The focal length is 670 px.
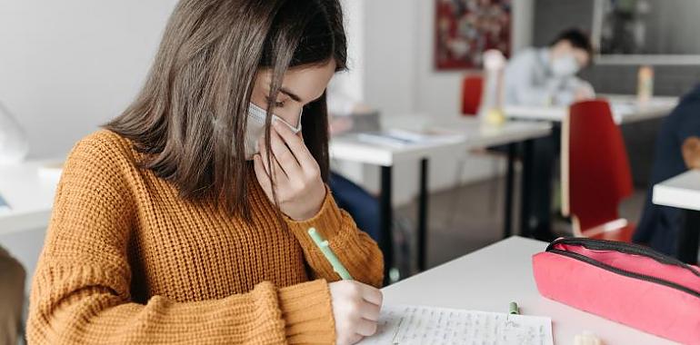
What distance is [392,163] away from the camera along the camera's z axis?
2115 mm

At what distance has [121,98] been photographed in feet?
8.29

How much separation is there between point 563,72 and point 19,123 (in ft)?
10.2

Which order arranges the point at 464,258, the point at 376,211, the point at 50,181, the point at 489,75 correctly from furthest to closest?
the point at 489,75, the point at 376,211, the point at 50,181, the point at 464,258

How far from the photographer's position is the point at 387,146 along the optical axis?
7.21 feet

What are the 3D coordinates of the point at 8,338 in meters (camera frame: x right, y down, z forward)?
(-0.79, 0.38, 1.55)

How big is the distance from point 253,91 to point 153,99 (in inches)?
6.4

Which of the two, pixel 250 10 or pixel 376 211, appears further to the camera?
pixel 376 211

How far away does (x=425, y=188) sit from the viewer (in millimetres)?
3037

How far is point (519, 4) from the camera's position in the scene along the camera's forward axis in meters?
5.39

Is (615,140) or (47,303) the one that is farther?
(615,140)

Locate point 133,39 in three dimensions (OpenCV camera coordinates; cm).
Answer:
(-81, -50, 251)

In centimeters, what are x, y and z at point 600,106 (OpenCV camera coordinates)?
(81, -21, 218)

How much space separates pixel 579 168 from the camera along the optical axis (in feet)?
6.80

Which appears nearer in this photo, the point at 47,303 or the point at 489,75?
the point at 47,303

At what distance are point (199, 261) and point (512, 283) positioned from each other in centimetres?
47

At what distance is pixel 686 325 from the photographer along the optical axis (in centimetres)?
81

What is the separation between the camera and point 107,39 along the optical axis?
2.43m

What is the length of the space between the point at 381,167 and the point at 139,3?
1.10 meters

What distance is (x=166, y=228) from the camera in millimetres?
921

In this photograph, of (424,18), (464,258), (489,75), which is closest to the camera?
(464,258)

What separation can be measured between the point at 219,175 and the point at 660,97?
446cm

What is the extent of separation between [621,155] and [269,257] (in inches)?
61.6
